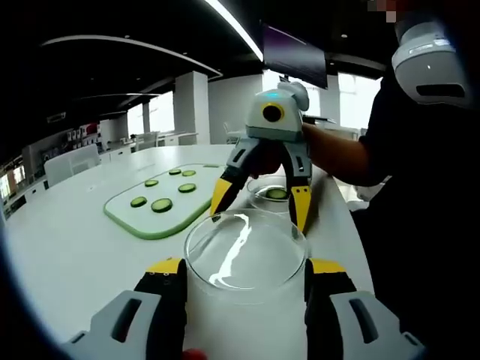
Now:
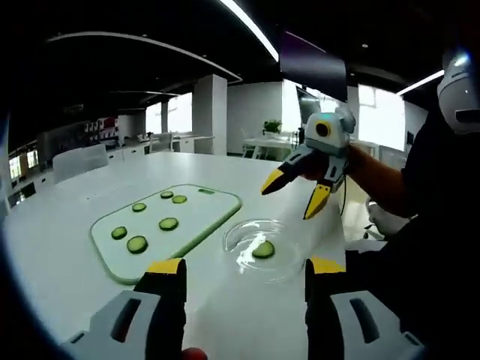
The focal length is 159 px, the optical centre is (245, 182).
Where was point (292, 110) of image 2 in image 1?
hidden
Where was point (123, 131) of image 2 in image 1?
[106, 136]
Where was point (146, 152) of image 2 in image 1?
[133, 152]
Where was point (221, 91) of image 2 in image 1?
[202, 87]
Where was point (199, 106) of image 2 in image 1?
[181, 104]
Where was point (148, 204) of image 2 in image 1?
[160, 180]
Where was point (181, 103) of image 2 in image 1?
[162, 102]
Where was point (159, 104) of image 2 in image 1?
[140, 106]
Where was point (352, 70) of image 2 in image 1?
[331, 59]
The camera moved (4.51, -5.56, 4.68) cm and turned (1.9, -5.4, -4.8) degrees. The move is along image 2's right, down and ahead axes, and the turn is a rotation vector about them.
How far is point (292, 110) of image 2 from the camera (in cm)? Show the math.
Match in image 1: hidden, so can't triangulate
Depth ≈ 422.0 cm
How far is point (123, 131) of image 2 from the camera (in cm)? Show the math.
Match in image 1: (106, 136)
Lens distortion: too large to triangulate
Depth ≈ 455.3 cm
